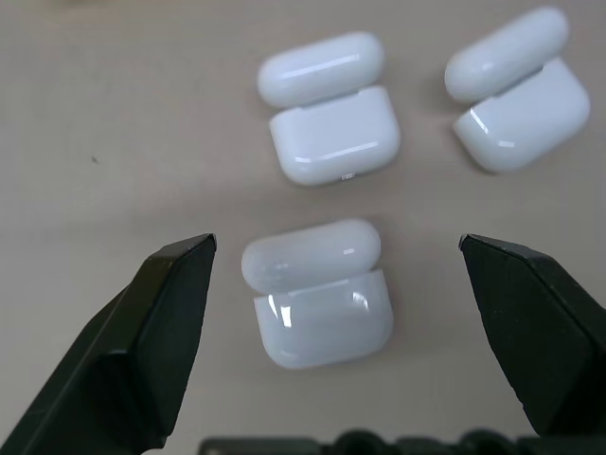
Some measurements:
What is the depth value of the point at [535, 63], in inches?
about 5.2in
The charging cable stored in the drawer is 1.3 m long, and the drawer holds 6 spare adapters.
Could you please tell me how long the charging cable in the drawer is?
The charging cable in the drawer is 1.3 m long.
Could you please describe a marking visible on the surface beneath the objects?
There is a small dark speck on the left side of the plain, pale surface.
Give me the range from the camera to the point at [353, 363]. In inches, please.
about 5.3in
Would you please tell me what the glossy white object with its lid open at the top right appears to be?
An earbud charging case.
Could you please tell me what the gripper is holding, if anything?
Nothing at the moment.
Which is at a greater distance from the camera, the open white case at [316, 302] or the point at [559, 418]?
the open white case at [316, 302]
